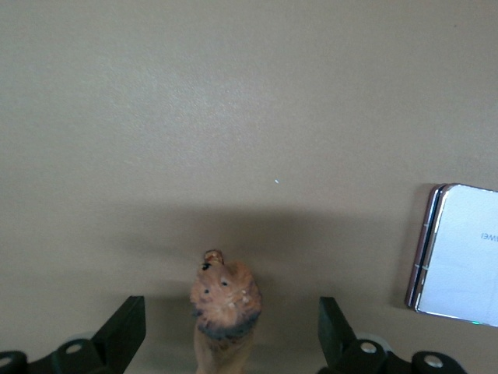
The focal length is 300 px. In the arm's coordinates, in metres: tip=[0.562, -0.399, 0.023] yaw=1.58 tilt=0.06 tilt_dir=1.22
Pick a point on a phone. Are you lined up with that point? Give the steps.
Phone: pixel (454, 280)
Where the gripper would land: (232, 304)
Gap right in the image ≈ 0.141 m
Gap up in the image ≈ 0.000 m
Image right, in the arm's axes = (cos(yaw), sin(yaw)) = (cos(1.58), sin(1.58)) = (-0.009, 1.000)
Image up, in the arm's axes = (-sin(yaw), cos(yaw)) = (-1.000, -0.009)
Move = gap right · image right + gap up · image up = 0.141 · (-0.009, 1.000) + 0.000 · (-1.000, -0.009) = (-0.001, 0.141) m
New position = tip + move = (0.562, -0.399) + (-0.001, 0.141) = (0.561, -0.258) m
Length of the move = √((-0.001)² + 0.141²) = 0.141 m
Lined up (within 0.02 m)? 0.141 ≥ 0.02, so no
